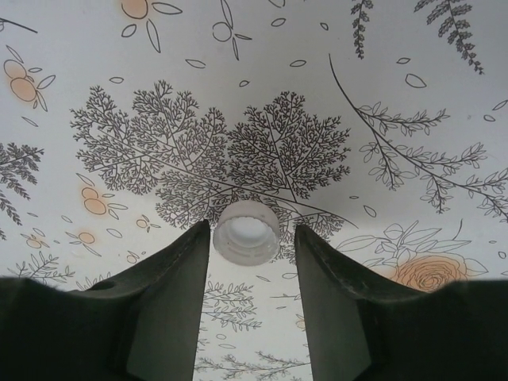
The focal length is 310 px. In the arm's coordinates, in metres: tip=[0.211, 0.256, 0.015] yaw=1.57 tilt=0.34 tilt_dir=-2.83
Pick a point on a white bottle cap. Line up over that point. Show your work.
White bottle cap: at (248, 233)
Going straight down, the gripper lands at: (251, 229)
Offset right in the picture ≈ -0.001 m
Offset up in the picture ≈ 0.001 m
Picture right, in the arm's axes = (cos(yaw), sin(yaw)) = (cos(1.57), sin(1.57)) = (0.001, 1.000)
Picture up, in the arm's axes = (-sin(yaw), cos(yaw)) = (-1.000, 0.001)
Move = offset right × picture right + offset up × picture up = -0.001 × (0.001, 1.000) + 0.001 × (-1.000, 0.001) = (-0.001, -0.001) m
New position = tip + move = (0.211, 0.256) + (-0.001, -0.001) = (0.210, 0.255) m
Length of the move = √((-0.001)² + (-0.001)²) = 0.001 m
Lined up already (within 0.02 m)? 0.001 < 0.02, so yes
